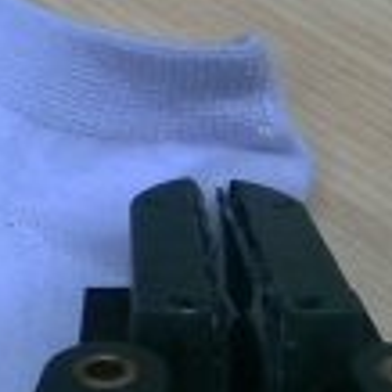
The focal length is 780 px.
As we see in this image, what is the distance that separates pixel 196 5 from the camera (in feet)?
0.455

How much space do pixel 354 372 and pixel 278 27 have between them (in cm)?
8.0

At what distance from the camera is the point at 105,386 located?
68 mm

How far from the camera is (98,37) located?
0.106 m

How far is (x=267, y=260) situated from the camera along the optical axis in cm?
8.2

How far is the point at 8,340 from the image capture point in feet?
0.297

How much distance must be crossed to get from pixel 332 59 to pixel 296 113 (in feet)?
0.057

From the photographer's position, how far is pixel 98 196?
0.326 feet

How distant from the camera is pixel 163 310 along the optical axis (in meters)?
0.075

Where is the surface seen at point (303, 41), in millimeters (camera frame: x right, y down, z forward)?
(18, -26, 135)

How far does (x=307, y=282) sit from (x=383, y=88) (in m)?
0.061

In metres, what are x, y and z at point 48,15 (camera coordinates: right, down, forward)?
(-0.022, -0.027, 0.114)

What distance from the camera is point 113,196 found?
10.0 cm

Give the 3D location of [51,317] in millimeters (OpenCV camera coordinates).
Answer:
(-17, 14, 92)

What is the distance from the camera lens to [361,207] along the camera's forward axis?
0.120 meters
